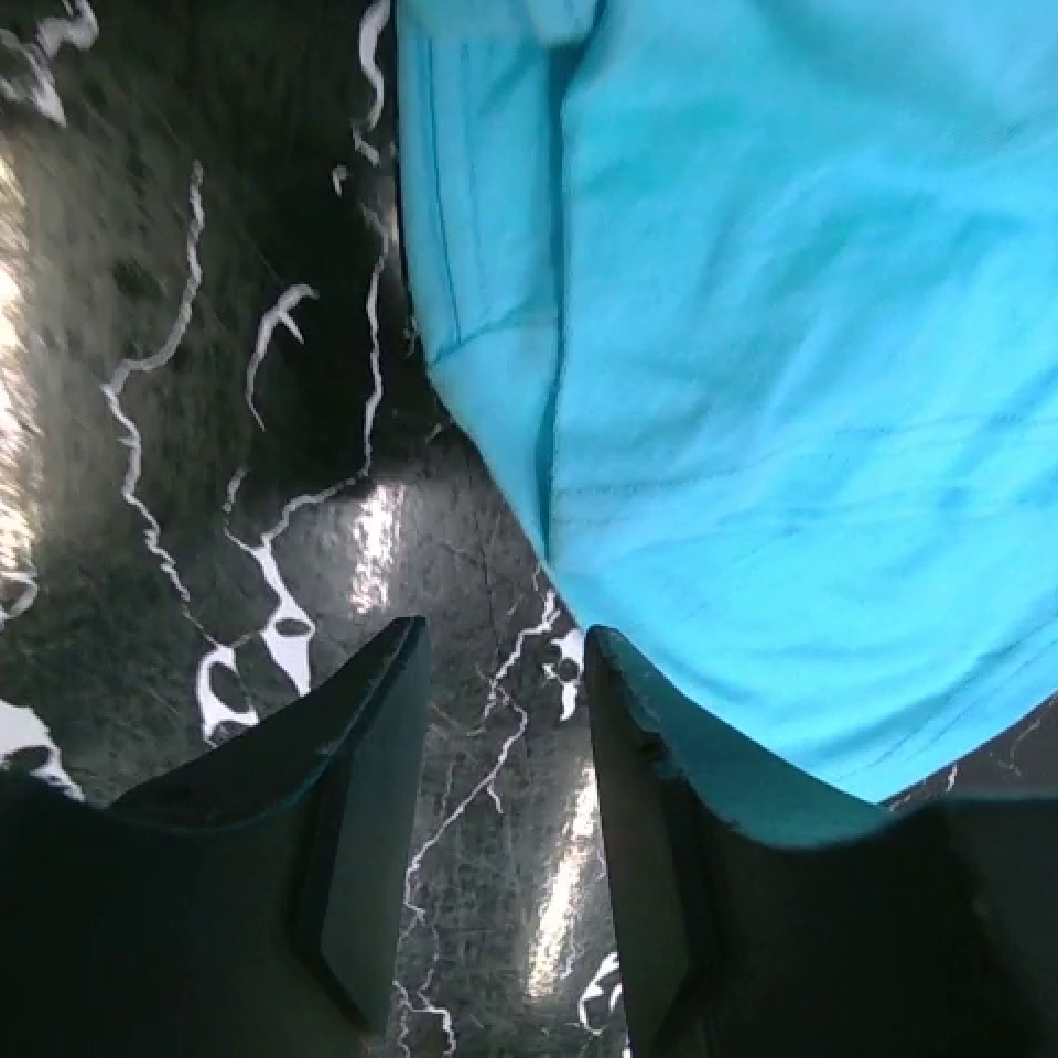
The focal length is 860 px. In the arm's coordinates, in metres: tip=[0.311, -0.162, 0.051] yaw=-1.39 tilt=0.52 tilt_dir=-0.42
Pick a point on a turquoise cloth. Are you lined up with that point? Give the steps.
Turquoise cloth: pixel (818, 307)
Spot straight below the gripper: (448, 546)
Gap right in the image ~ 0.074 m
Gap up in the image ~ 0.050 m
Image right, in the arm's axes = (cos(yaw), sin(yaw)) = (cos(-1.39), sin(-1.39)) = (0.180, -0.984)
Image up, in the arm's axes = (-sin(yaw), cos(yaw)) = (0.984, 0.180)
Move = gap right * image right + gap up * image up = 0.074 * (0.180, -0.984) + 0.050 * (0.984, 0.180) = (0.063, -0.064) m
Goal = tip + move = (0.311, -0.162) + (0.063, -0.064) = (0.374, -0.226) m
Distance to move = sqrt(0.063**2 + (-0.064)**2) = 0.090 m
Lined up (within 0.02 m)? 0.090 >= 0.02, so no
